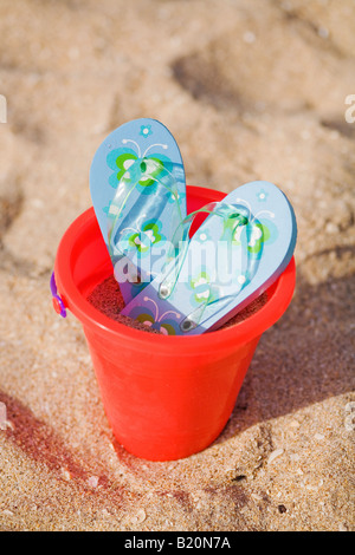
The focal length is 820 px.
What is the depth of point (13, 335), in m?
0.777
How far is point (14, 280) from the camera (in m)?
0.818
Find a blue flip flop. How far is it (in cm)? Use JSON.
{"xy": [137, 198], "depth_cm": 66.2}
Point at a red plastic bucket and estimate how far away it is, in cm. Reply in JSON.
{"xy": [161, 366], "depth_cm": 58.3}
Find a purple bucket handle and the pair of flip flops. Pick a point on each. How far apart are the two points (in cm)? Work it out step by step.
Purple bucket handle: at (57, 299), depth ≈ 61.3 cm
Pair of flip flops: at (166, 240), depth ≈ 66.8 cm
Difference in the image plane ≈ 9.3 cm
Depth difference = 66.8 - 61.3 = 5.5 cm
Distance = √(difference in the image plane² + depth difference²) = √(9.3² + 5.5²) = 10.8 cm
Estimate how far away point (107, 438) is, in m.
0.705
